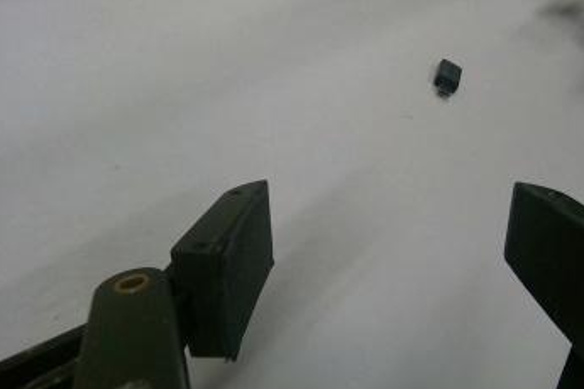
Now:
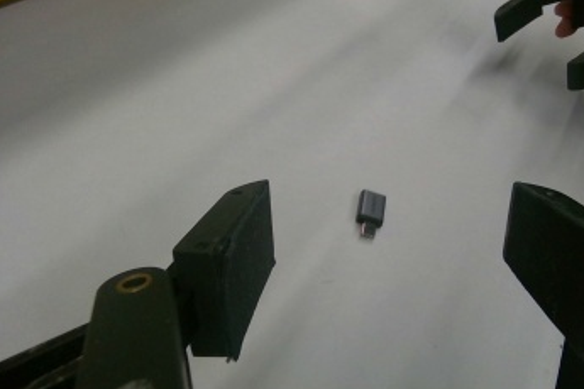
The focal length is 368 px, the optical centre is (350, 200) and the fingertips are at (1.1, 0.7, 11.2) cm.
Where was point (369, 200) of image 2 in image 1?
[448, 67]
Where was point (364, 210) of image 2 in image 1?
[443, 72]
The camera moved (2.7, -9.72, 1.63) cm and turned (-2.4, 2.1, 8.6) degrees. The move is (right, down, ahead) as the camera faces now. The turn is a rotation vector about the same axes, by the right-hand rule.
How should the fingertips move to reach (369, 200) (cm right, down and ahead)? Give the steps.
Match in image 1: (448, 67)
Lens distortion: small
Corrected for the turn = (448, 67) rotated by (2.4, -2.1, -8.6) degrees = (413, 38)
Shift in y = 38 - 200 = -162 px
Pixels from centre = 38 - 200 = -162 px
Depth = (focal length · move down - pixels from centre · move ahead) / shift = (368 · (-9.72) - (-162) · 1.63) / (-162) = (-3576.96 - (-264.06)) / (-162) = -3312.9 / (-162) = 20.4 cm
Right of the camera = (x - centre x) · depth / focal length = (369 - 350) · 20.4 / 368 = 1.1 cm
Down from the camera = (y - centre y) · depth / focal length = (200 - 200) · 20.4 / 368 = 0.0 cm
Offset = (right, down, depth) - fingertips = (1.1, 0.0, 20.4) - (1.1, 0.7, 11.2) = (0.0, -0.7, 9.2) cm
Between the fingers? no
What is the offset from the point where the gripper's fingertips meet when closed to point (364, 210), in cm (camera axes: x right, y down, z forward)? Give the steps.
Match in image 1: (443, 72)
Lens distortion: small
Corrected for the turn = (443, 72) rotated by (2.4, -2.1, -8.6) degrees = (409, 44)
Shift in y = 44 - 210 = -166 px
Pixels from centre = 44 - 200 = -156 px
Depth = (focal length · move down - pixels from centre · move ahead) / shift = (368 · (-9.72) - (-156) · 1.63) / (-166) = (-3576.96 - (-254.28)) / (-166) = -3322.68 / (-166) = 20.0 cm
Right of the camera = (x - centre x) · depth / focal length = (364 - 350) · 20.0 / 368 = 0.8 cm
Down from the camera = (y - centre y) · depth / focal length = (210 - 200) · 20.0 / 368 = 0.5 cm
Offset = (right, down, depth) - fingertips = (0.8, 0.5, 20.0) - (1.1, 0.7, 11.2) = (-0.3, -0.2, 8.8) cm
Between the fingers? no
